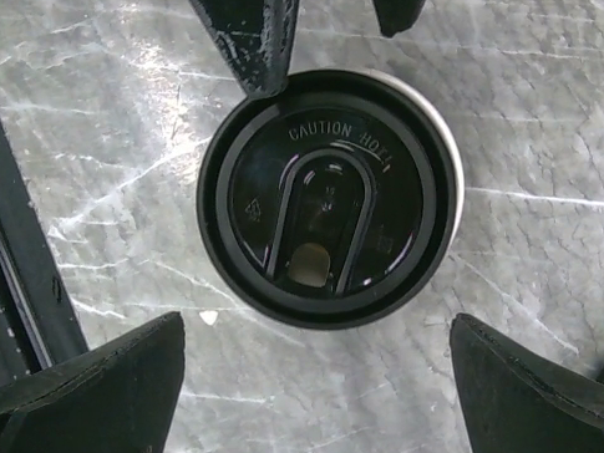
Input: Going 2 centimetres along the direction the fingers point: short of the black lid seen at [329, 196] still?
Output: Yes.
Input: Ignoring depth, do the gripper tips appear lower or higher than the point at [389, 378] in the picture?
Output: Higher.
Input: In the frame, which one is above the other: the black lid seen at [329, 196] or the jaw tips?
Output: The black lid seen at [329, 196].
